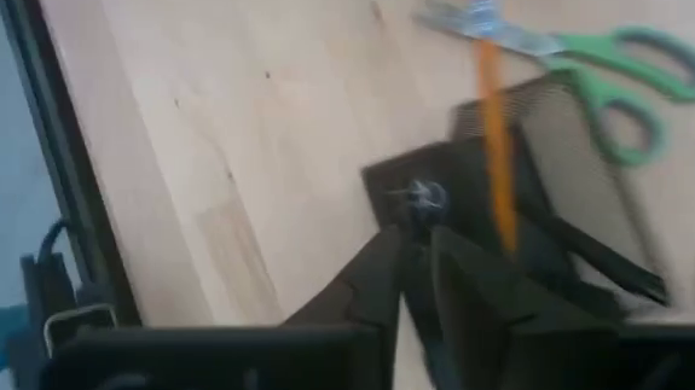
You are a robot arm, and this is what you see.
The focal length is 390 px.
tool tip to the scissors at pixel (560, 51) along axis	17.5 cm.
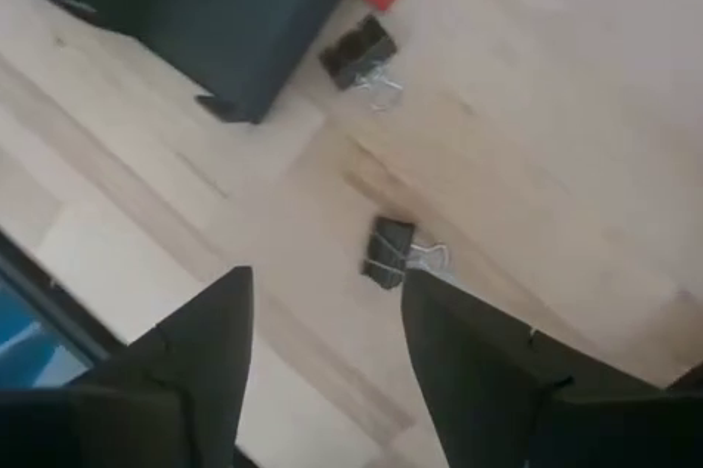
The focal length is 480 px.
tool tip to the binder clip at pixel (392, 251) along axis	12.3 cm.
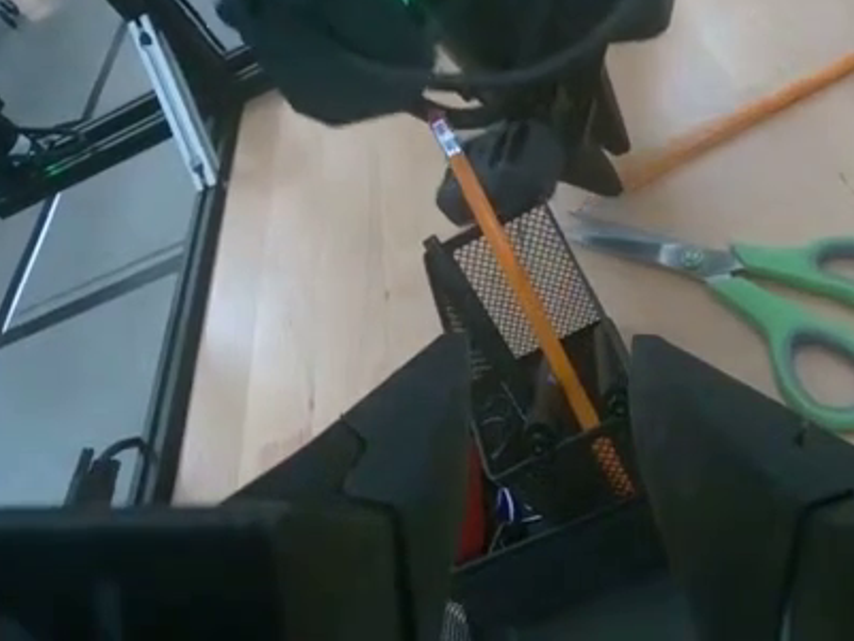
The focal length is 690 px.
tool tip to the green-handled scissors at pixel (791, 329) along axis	16.8 cm.
